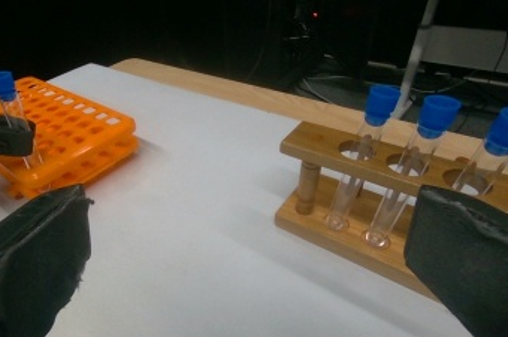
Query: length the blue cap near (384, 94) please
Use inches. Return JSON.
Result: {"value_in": 0.9}
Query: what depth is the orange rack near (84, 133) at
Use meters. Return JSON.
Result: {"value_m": 0.329}
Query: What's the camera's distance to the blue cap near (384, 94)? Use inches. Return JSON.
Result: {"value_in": 7.0}
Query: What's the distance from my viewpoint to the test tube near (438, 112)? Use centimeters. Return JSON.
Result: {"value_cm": 16.5}
